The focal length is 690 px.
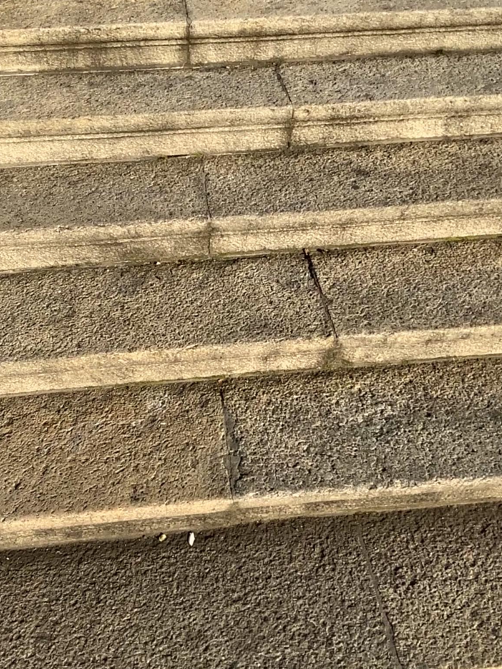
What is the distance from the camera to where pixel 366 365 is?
1.62 metres

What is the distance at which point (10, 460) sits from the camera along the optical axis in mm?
1426

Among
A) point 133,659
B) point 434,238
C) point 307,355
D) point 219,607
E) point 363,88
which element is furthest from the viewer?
point 363,88

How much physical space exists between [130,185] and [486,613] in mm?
1252

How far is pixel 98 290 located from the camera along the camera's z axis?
65.4 inches

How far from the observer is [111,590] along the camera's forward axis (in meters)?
1.36

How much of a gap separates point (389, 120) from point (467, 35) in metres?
0.39

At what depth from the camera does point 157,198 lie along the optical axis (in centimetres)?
172

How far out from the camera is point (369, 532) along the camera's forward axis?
146 centimetres

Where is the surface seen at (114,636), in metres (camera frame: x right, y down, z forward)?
(-0.25, 0.55, 1.28)

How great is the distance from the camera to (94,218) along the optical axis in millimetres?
1646

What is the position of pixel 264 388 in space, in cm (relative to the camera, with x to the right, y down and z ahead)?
(3, 12, 160)

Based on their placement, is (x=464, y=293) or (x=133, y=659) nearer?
(x=133, y=659)

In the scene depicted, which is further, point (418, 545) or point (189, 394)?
point (189, 394)

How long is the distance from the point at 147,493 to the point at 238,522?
0.21m

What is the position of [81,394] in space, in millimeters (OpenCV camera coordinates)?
(-387, 139, 1578)

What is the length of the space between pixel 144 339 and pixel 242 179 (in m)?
0.54

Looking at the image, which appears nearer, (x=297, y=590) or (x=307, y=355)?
(x=297, y=590)

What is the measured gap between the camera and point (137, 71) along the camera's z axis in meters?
1.99

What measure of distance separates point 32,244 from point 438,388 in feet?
3.31

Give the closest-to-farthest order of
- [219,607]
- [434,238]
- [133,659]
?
[133,659], [219,607], [434,238]

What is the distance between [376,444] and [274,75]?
112 centimetres

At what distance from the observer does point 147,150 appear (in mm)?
1838
